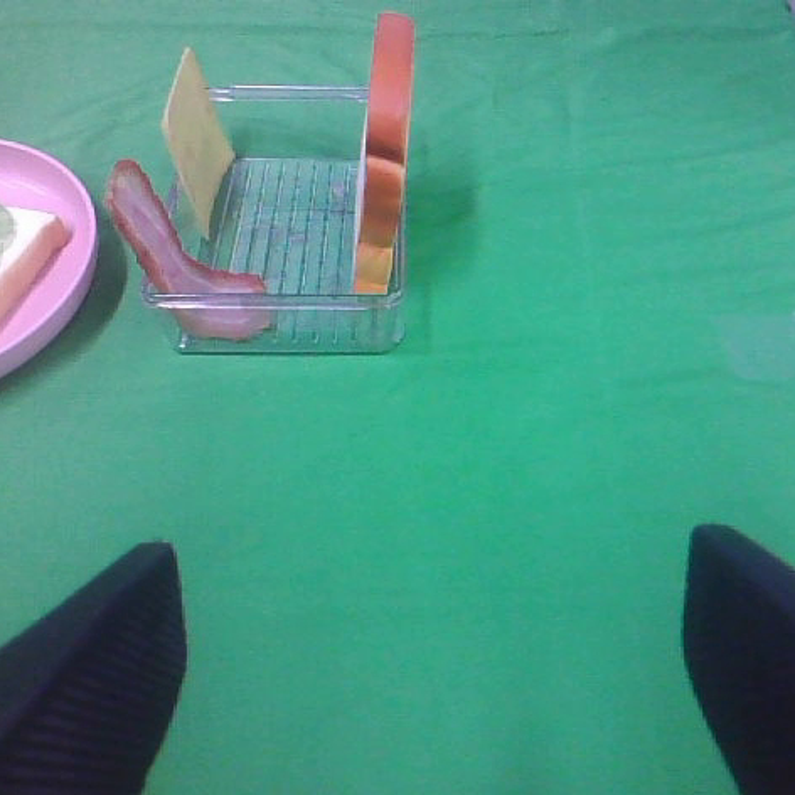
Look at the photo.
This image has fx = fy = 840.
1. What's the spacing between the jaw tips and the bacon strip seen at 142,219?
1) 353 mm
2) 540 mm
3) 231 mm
1)
